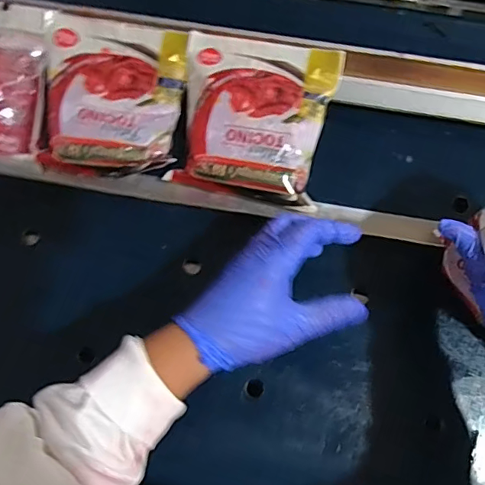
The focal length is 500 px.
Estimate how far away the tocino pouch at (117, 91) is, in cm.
49.0
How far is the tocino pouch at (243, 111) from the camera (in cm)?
47.6
